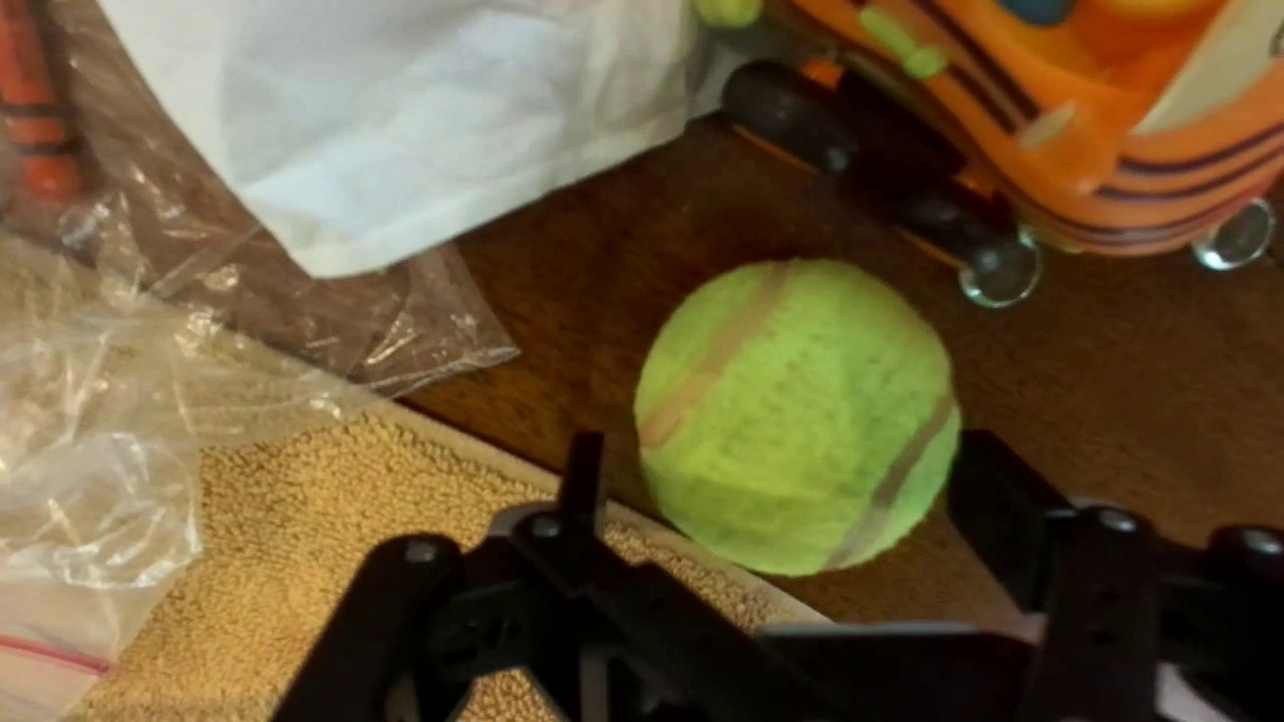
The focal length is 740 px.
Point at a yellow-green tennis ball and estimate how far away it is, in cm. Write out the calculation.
Position in the image: (796, 417)
Edge pixels: (637, 440), (955, 394)
Size in the image = √((955 − 637)² + (440 − 394)²) = 321 px
Actual size ≈ 6.4 cm
Distance = focal length × actual size ÷ size in the image = 740 × 6.4 ÷ 321 = 14.8 cm
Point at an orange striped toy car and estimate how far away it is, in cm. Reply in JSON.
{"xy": [1092, 129], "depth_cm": 10.9}
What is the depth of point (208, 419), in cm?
14.0
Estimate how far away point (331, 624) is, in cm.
9.5
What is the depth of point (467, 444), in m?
0.174
